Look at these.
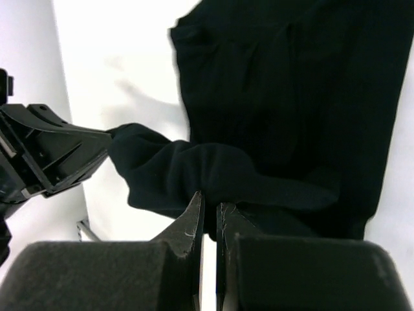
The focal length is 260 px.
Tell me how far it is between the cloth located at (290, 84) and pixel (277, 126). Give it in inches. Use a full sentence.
The distance of the cloth located at (290, 84) from pixel (277, 126) is about 1.6 inches.
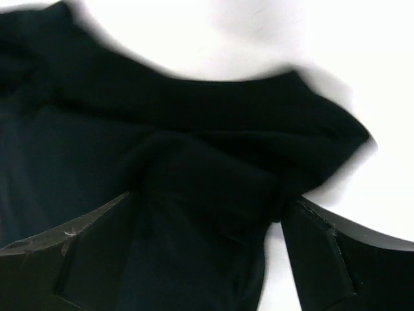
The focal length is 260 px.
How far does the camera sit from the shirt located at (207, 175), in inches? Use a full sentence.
Relative to the camera, the shirt located at (207, 175) sits at a depth of 6.1 inches.
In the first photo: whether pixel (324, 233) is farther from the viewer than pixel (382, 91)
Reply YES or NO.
YES.
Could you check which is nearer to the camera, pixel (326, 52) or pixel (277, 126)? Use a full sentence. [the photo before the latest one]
Depth-wise, of pixel (326, 52) and pixel (277, 126), the nearer is pixel (326, 52).
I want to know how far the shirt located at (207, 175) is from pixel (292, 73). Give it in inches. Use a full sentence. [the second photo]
Pixel (292, 73) lies at a distance from the shirt located at (207, 175) of about 3.0 inches.
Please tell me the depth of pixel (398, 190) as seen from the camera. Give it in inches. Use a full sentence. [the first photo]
The range from the camera to pixel (398, 190) is 8.3 inches.
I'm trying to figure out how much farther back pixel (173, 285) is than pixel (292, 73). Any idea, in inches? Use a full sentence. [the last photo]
Behind pixel (292, 73), at a greater camera distance, sits pixel (173, 285), by 1.4 inches.
